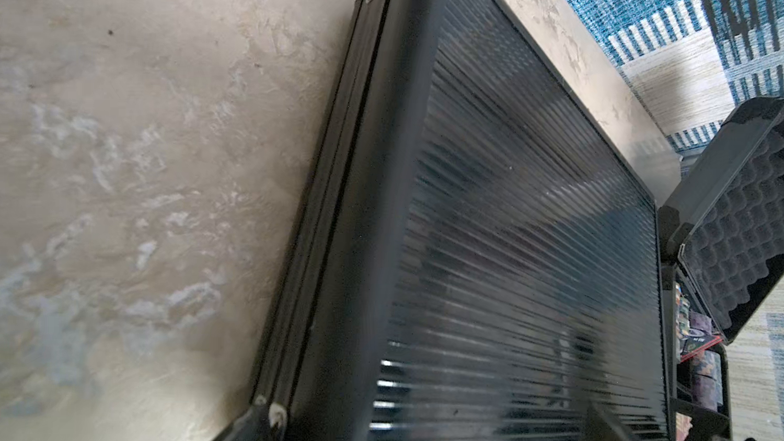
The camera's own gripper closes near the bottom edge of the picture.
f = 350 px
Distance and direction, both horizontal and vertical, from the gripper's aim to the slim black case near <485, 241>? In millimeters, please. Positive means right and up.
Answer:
[24, 14]
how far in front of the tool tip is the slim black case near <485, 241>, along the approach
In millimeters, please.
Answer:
66
